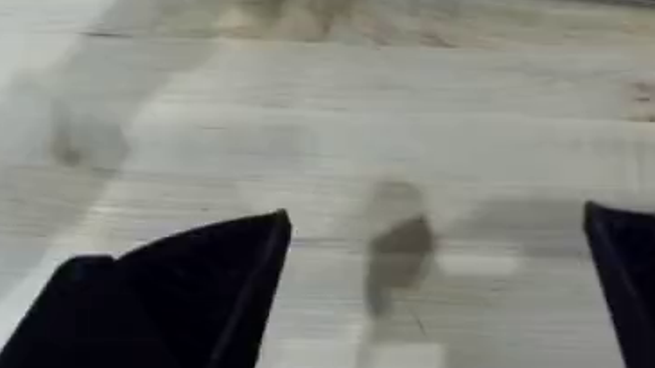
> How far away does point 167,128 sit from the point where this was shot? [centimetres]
Approximately 46.0 centimetres.
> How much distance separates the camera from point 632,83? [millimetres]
It's 413 millimetres away.
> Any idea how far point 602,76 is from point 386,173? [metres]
It comes to 0.159 metres.
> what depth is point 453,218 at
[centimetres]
Estimated at 42.4 centimetres.
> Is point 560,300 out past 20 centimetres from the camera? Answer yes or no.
yes
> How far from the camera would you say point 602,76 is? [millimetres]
I'd say 417 millimetres.
